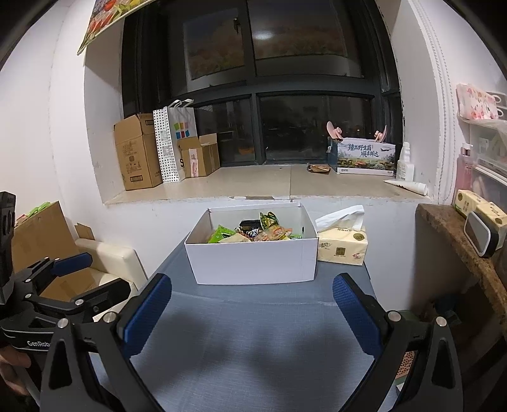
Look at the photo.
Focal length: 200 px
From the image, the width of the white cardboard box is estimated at 0.282m.
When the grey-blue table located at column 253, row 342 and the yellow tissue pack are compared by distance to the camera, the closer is the grey-blue table.
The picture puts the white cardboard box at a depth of 0.412m.
